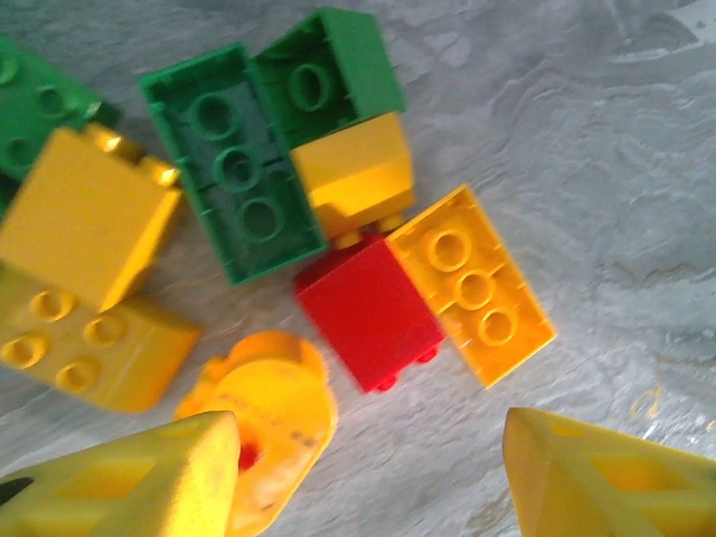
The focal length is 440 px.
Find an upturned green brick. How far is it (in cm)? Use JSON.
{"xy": [229, 179], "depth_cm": 13.1}
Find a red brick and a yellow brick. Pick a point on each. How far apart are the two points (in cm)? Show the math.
Red brick: pixel (369, 311), depth ≈ 13.1 cm
Yellow brick: pixel (473, 285), depth ≈ 14.9 cm
Difference in the image plane ≈ 3.6 cm
Depth difference = 14.9 − 13.1 = 1.8 cm
Total distance = √(difference in the image plane² + depth difference²) = √(3.6² + 1.8²) = 4.0 cm
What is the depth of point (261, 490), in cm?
13.3
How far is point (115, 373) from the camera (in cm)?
13.4
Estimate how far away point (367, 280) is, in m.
0.130
